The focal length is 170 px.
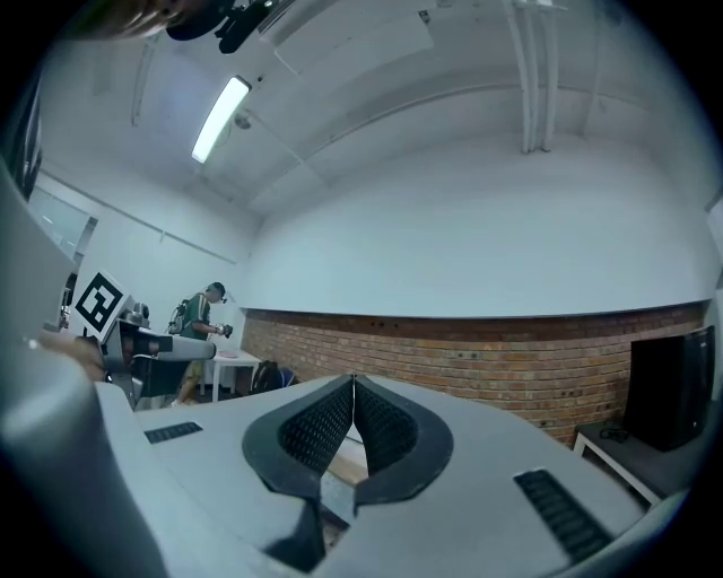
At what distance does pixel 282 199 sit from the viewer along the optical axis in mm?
2455

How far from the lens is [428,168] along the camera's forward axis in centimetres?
135.8

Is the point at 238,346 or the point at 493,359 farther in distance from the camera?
the point at 238,346

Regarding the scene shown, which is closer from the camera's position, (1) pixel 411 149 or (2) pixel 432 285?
(2) pixel 432 285

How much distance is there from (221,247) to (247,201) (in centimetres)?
93.0

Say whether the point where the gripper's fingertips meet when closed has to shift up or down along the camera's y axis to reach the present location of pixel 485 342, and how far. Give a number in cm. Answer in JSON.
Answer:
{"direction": "down", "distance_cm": 28.4}

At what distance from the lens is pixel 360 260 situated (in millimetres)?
1445

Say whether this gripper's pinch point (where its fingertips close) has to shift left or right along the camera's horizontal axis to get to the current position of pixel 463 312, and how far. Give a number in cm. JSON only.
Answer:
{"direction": "right", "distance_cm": 63.4}

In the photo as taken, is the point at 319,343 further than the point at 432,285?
Yes

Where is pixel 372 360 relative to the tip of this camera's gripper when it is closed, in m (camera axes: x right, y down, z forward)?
(0.101, 0.502, 1.167)

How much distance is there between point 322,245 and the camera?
5.803ft

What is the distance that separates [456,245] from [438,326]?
1.886 feet

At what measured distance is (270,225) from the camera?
2.697 metres

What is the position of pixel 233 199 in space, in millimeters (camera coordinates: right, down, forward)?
(-2252, -1608, 2426)

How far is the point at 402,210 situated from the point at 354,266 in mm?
648

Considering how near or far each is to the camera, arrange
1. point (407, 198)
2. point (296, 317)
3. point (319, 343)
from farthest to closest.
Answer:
point (296, 317), point (319, 343), point (407, 198)

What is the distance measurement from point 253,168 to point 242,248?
53.41 inches

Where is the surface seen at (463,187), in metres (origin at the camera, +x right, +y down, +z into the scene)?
(0.834, -0.820, 1.138)

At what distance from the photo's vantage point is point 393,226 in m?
1.373

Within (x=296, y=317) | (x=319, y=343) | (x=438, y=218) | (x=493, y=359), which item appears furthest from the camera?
(x=296, y=317)

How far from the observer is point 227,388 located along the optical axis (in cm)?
212.1

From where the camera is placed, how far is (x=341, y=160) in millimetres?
1759

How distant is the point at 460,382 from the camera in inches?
36.39

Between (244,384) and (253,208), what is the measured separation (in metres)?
2.966

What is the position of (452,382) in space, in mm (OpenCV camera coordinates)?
(595, 598, 948)

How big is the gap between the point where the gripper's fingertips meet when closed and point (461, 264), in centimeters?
115.4

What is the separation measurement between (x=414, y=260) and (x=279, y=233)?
212.0 centimetres
